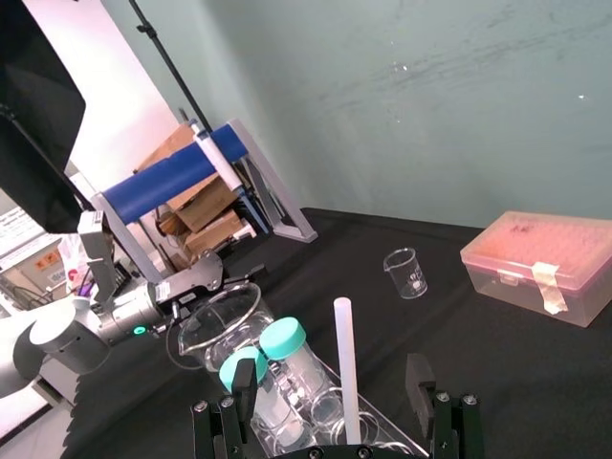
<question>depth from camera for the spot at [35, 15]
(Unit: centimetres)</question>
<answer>231.8 centimetres</answer>
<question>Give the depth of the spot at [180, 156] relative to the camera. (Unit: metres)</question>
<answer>0.680 metres</answer>
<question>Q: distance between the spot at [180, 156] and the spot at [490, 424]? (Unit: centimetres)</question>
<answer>61.5 centimetres</answer>
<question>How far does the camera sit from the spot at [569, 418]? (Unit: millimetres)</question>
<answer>260 millimetres</answer>
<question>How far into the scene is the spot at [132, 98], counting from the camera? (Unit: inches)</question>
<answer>101.2 inches</answer>
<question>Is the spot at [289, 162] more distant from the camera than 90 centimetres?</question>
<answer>yep</answer>
